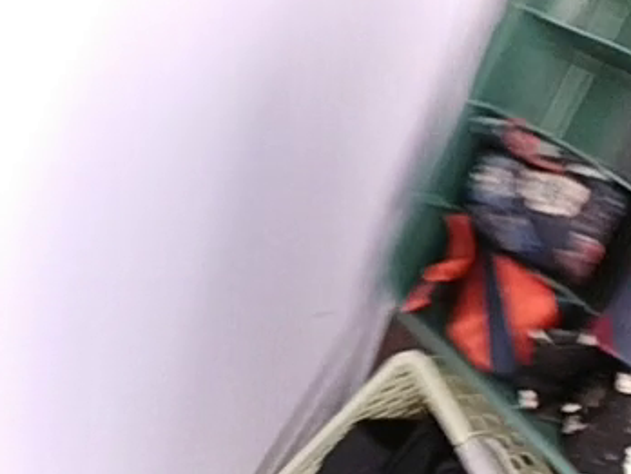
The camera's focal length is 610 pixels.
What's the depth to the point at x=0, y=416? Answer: 34.3 cm
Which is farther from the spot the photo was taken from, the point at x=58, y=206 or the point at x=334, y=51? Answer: the point at x=334, y=51
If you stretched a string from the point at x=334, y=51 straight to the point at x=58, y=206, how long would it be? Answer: 19.6 cm
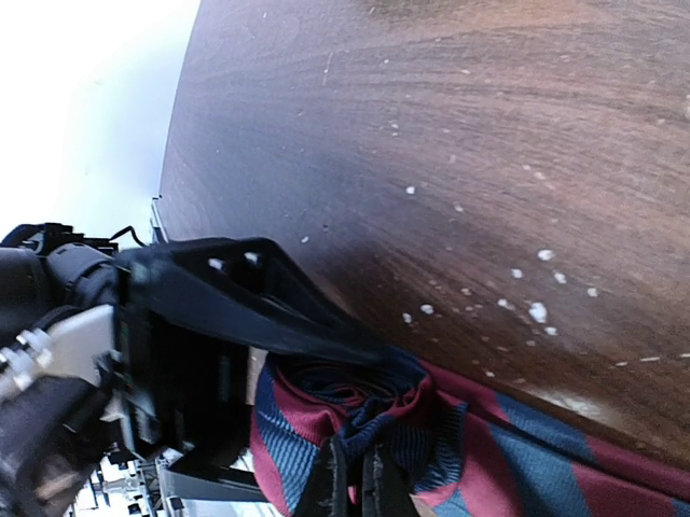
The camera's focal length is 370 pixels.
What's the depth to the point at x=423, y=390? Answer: 10.6 cm
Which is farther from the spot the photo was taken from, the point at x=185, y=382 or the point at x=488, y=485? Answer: the point at x=185, y=382
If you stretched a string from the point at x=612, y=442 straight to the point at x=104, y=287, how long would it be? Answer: 19.2 cm
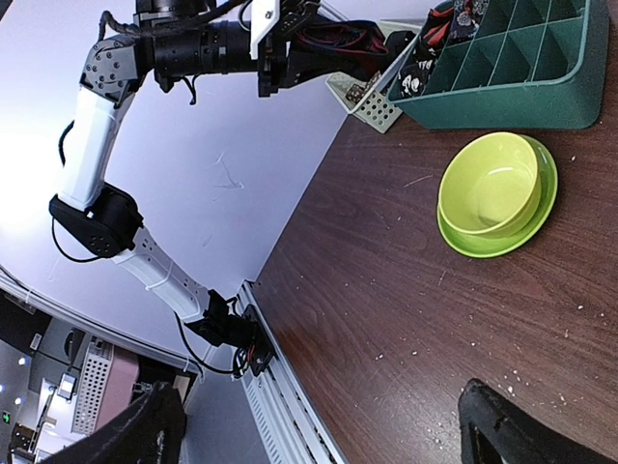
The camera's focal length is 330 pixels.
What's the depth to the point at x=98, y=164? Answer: 34.7 cm
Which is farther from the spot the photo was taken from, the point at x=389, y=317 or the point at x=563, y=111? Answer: the point at x=389, y=317
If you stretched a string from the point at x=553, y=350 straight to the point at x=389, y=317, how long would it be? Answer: 20.8 cm
